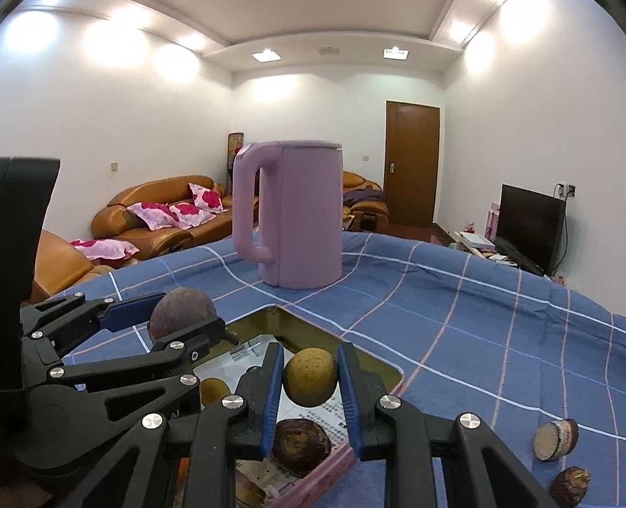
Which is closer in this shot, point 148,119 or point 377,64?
point 148,119

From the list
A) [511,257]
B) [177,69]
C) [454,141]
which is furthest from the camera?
[454,141]

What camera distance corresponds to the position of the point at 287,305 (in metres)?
0.342

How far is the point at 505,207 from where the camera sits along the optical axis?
1.622 metres

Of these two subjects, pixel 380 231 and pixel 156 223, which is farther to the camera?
pixel 380 231

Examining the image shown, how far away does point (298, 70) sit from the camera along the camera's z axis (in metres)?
3.760

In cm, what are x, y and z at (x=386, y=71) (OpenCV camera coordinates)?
(119.4, -301.1, 352.4)

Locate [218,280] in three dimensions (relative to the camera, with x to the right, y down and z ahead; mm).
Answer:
(-147, 40, 399)

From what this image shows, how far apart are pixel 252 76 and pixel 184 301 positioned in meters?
5.019

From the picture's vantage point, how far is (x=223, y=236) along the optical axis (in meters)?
2.544

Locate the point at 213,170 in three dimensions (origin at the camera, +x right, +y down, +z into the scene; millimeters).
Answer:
(-1547, -1345, 3877)

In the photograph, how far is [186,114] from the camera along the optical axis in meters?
3.041

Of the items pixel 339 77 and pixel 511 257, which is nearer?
pixel 511 257

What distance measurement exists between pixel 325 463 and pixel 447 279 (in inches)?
12.66

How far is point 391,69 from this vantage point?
3.498m

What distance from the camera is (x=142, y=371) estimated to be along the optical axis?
0.288 ft

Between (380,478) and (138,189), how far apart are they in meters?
2.824

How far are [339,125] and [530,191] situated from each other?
326.3cm

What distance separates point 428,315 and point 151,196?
280.4 centimetres

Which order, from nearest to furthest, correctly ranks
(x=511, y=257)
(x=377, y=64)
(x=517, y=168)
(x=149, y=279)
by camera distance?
(x=149, y=279)
(x=511, y=257)
(x=517, y=168)
(x=377, y=64)

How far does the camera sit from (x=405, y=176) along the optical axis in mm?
4012

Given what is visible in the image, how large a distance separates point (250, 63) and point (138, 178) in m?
2.802

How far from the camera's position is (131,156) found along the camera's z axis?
226.9 centimetres
